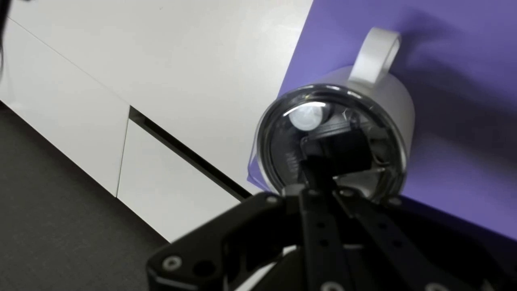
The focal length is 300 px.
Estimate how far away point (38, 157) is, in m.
0.51
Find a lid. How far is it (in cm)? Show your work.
Pixel: (324, 122)
Edges: (257, 134), (403, 146)
Apparent size = sqrt((403 - 257)^2 + (146 - 134)^2) = 146 px
Real size ≈ 7.9 cm
Depth = focal length * real size / apparent size = 300 * 7.9 / 146 = 16.2 cm
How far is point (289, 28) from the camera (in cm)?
25.3
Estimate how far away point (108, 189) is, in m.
0.48
